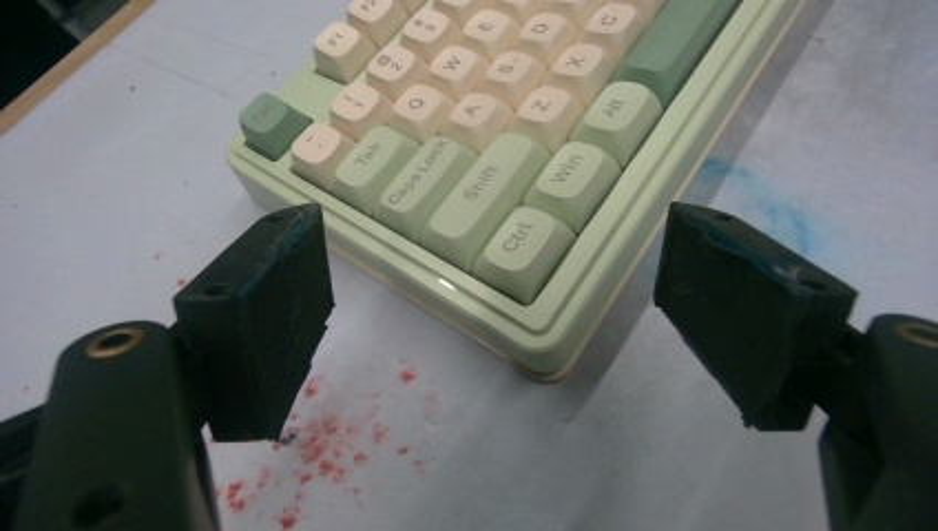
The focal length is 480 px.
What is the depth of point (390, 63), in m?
0.16
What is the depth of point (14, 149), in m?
0.29
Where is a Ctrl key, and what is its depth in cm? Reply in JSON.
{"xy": [518, 237], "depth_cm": 11.9}
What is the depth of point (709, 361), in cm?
9.1
